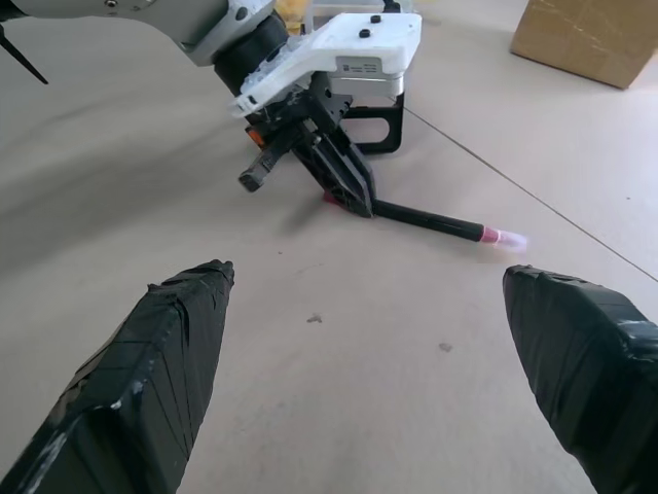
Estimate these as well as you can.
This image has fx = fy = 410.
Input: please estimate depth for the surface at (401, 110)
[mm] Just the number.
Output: 317
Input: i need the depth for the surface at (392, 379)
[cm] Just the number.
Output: 20.4
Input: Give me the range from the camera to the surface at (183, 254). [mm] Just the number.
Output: 249
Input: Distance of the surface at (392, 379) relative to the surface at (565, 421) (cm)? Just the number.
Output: 13.6
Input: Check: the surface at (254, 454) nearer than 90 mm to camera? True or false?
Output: False.
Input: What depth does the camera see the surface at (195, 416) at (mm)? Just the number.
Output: 76
